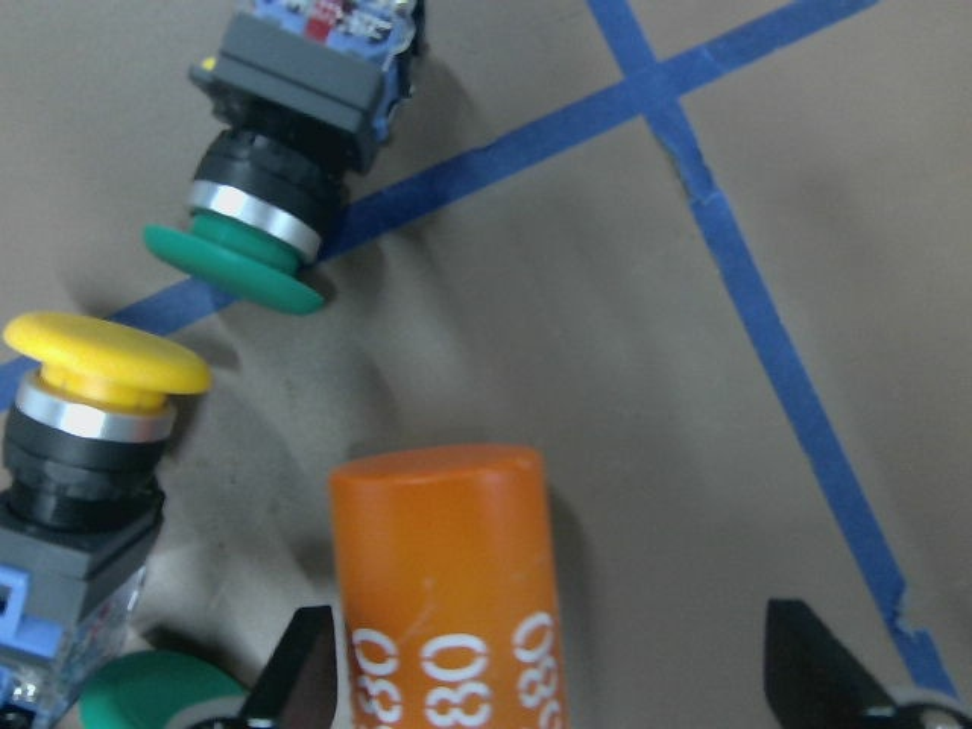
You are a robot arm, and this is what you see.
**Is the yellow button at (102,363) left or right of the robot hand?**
Left.

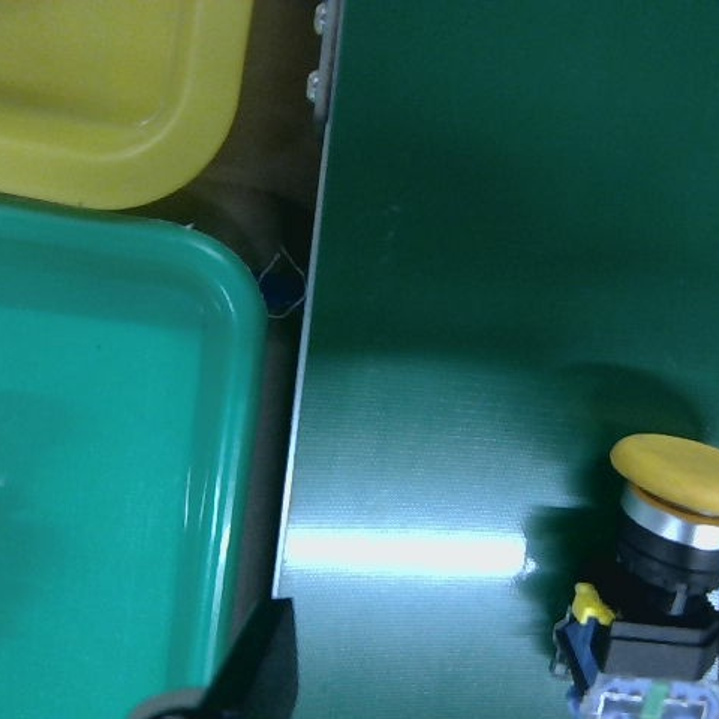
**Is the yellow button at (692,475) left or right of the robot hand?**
Right.

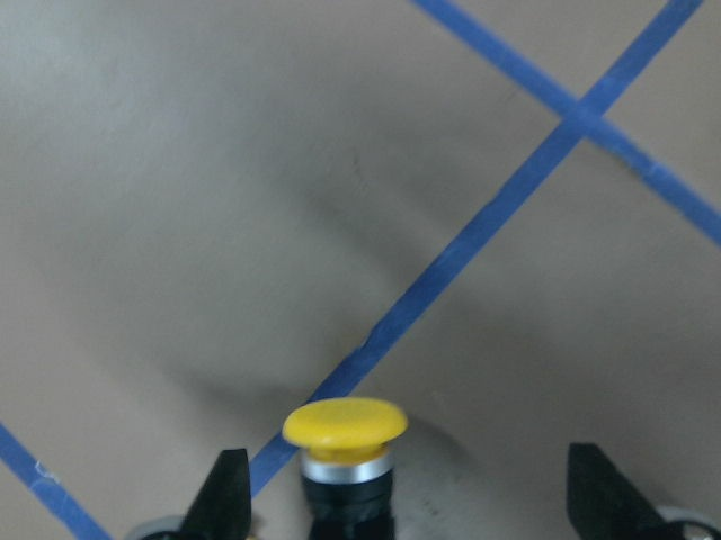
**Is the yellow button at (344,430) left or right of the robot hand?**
Left.

